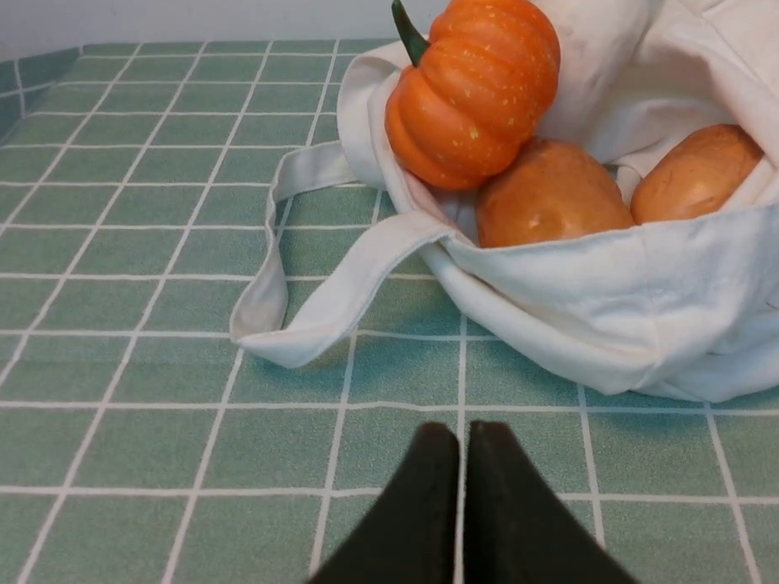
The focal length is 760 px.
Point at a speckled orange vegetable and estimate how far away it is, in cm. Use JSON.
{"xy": [476, 89], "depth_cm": 28.5}
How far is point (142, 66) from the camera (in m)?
0.522
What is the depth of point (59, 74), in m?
0.531
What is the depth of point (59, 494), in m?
0.266
